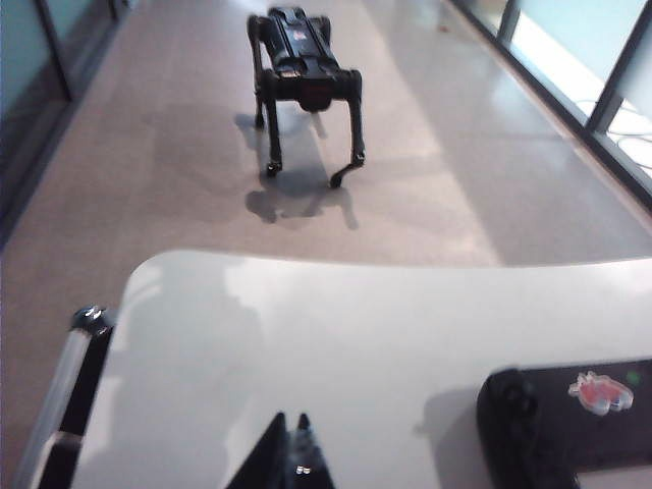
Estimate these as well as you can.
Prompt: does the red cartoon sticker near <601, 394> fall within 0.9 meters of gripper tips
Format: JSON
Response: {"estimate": true}

